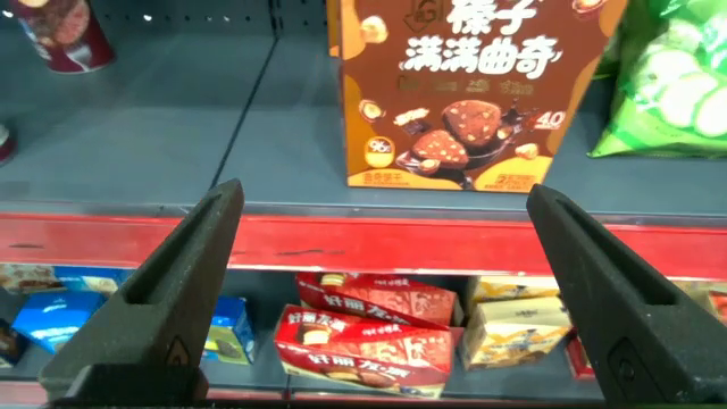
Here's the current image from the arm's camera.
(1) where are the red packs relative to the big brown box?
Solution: on the shelf below it
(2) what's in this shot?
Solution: A two-level store-style shelf with a red front edge, holding a brown box, a green bag and smaller snack packs, with two black gripper fingers in the foreground.
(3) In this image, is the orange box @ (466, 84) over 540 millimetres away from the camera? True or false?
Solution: False
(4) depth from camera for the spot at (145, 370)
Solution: About 62 millimetres.
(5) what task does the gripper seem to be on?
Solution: picking or stocking shelf snacks
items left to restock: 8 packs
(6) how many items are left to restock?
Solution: 8 packs
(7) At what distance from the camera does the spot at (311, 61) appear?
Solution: 418 millimetres from the camera.
